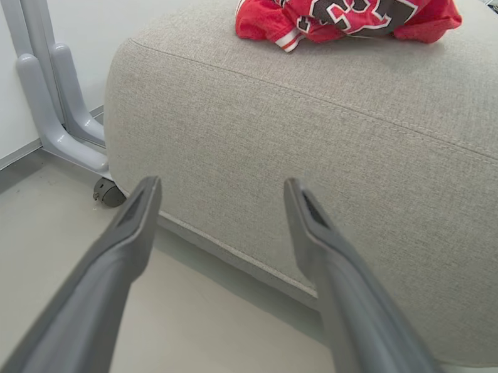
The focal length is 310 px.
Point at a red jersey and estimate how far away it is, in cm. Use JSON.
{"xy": [345, 7], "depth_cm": 25.8}
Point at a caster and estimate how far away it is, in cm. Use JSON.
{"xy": [108, 193], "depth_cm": 53.0}
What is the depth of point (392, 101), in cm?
25.2
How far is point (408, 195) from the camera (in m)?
0.240
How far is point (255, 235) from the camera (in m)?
0.337
